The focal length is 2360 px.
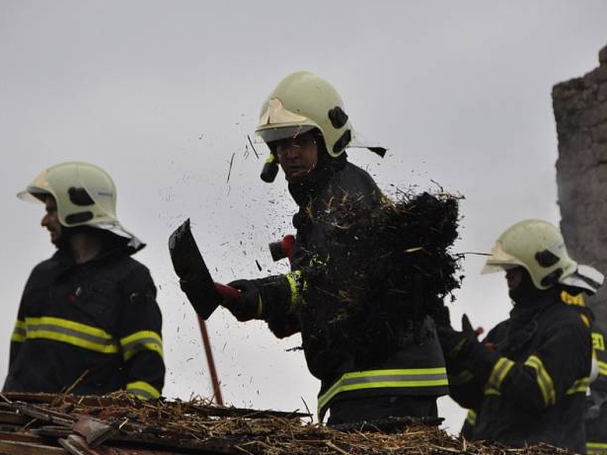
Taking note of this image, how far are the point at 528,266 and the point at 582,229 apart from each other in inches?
191

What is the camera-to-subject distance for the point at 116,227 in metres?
14.2

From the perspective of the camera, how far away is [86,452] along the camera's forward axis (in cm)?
679

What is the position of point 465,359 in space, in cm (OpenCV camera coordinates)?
(93, 76, 1354)

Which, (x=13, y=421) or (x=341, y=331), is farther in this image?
(x=341, y=331)

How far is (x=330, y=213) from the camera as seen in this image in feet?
34.4

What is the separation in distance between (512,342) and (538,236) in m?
1.12

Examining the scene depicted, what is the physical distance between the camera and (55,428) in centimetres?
710

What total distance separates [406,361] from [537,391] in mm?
3576

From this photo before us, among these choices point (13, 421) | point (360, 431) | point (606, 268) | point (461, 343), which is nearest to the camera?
point (13, 421)

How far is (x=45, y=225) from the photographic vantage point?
14495 mm

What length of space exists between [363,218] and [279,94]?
1.60m

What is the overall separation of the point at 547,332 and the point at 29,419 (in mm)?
7345

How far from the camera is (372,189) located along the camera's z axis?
10.9 m

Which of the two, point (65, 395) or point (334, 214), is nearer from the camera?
point (65, 395)

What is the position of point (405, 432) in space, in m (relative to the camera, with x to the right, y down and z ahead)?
(0.39, 0.78, 9.03)

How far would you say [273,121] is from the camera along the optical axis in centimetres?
1134

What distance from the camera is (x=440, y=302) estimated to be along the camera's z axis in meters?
10.2

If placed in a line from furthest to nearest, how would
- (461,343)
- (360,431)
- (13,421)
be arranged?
(461,343) → (360,431) → (13,421)

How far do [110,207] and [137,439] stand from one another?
7.40 metres

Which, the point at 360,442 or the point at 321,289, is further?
the point at 321,289

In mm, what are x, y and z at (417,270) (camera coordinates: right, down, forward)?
(481, 184, 10012)

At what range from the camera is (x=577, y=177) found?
2078 centimetres
